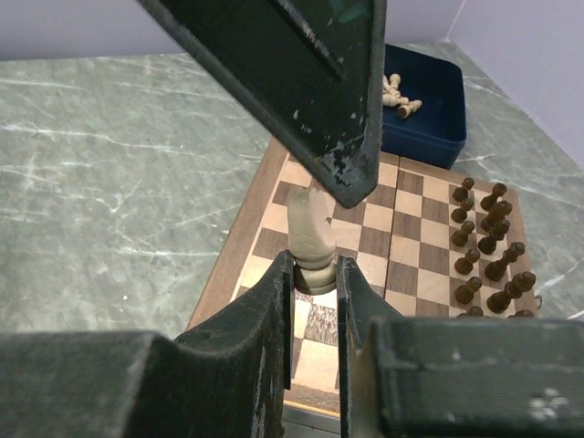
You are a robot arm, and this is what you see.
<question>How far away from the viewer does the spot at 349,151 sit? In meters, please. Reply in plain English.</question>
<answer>The depth of the spot at 349,151 is 0.116 meters.</answer>
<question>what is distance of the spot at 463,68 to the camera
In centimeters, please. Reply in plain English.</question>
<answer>The distance from the camera to the spot at 463,68 is 63.9 centimeters.</answer>
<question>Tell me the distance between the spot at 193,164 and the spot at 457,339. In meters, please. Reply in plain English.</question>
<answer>Going straight from the spot at 193,164 to the spot at 457,339 covers 0.426 meters.</answer>
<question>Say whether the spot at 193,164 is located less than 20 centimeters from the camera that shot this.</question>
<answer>No</answer>
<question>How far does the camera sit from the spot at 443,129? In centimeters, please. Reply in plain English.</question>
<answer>The depth of the spot at 443,129 is 51.7 centimeters.</answer>
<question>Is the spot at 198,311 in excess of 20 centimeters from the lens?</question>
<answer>Yes</answer>
